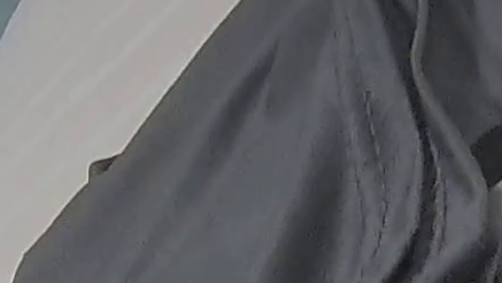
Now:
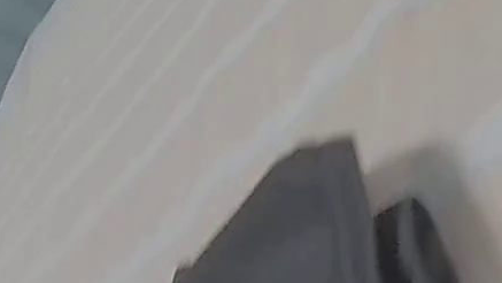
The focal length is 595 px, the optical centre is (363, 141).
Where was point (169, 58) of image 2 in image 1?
out of view
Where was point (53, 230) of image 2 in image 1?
[102, 50]
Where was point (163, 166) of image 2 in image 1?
out of view
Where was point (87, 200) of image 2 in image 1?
[144, 16]
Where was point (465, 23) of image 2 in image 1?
out of view
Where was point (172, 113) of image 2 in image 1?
out of view
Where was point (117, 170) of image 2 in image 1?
out of view
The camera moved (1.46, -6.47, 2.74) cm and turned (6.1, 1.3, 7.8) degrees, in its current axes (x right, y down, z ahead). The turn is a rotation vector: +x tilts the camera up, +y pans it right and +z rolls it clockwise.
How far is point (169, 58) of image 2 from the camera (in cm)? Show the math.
In image 1: out of view, so can't triangulate
Depth ~ 38.5 cm
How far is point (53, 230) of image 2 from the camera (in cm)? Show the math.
In image 1: (102, 50)
Lens distortion: too large to triangulate
Depth ~ 43.4 cm
